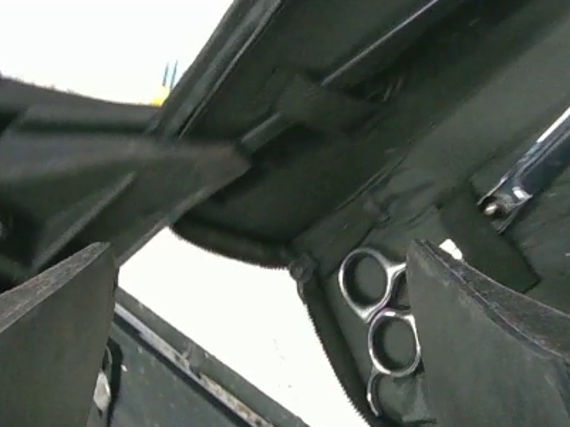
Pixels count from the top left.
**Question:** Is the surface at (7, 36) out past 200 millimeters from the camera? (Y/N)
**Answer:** Y

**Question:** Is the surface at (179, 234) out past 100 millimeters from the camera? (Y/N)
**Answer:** Y

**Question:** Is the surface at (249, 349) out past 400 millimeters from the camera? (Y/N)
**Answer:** N

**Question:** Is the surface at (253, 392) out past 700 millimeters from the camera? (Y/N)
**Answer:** N

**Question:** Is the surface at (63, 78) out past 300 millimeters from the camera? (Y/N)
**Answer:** Y

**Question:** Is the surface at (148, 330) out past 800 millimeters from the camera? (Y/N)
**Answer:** N

